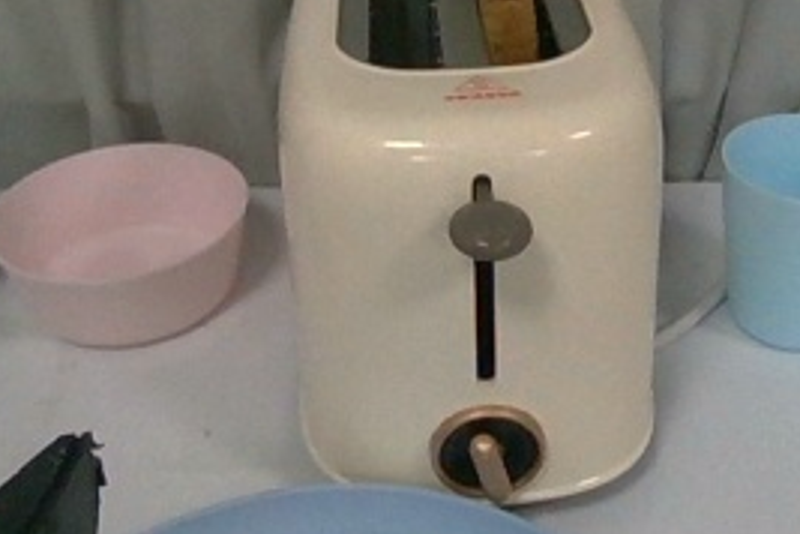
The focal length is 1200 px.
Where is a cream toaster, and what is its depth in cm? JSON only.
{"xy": [471, 202], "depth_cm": 35.7}
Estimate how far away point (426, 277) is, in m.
0.377
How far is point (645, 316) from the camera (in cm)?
41.1
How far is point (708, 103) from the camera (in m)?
0.604
